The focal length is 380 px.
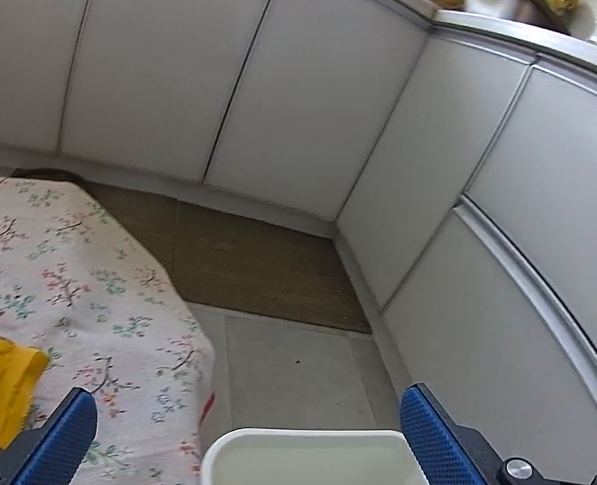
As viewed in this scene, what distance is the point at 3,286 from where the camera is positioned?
0.861 ft

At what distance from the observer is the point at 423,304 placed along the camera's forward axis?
0.691 meters

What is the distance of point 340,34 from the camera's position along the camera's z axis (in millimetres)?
811

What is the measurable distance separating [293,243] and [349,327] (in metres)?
0.310

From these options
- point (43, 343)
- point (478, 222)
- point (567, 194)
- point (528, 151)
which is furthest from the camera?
point (478, 222)

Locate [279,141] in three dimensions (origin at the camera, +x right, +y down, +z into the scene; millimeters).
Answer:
(-43, -257, 945)

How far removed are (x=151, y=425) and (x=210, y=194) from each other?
2.714ft

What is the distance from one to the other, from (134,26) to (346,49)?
49.4 cm

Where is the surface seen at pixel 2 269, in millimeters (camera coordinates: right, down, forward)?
(-275, 18, 275)

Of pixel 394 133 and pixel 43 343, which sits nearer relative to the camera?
pixel 43 343

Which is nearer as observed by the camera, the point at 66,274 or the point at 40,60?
the point at 66,274

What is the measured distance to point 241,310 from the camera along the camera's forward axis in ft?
2.500

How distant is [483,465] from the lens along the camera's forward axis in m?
0.067

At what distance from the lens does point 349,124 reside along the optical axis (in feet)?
3.117

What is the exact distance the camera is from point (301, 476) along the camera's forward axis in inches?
12.07

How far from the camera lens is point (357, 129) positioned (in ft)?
3.160

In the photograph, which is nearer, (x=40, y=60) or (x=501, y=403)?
(x=501, y=403)

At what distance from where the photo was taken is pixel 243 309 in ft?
2.521

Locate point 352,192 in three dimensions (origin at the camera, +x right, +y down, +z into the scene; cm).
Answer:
(15.4, -14.4, 106.7)

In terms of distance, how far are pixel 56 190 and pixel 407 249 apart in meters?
0.656

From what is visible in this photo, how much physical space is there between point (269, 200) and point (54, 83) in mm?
651

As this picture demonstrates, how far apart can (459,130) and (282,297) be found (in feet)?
1.755

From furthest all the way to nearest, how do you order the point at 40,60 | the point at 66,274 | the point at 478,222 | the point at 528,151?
the point at 40,60 > the point at 478,222 > the point at 528,151 > the point at 66,274
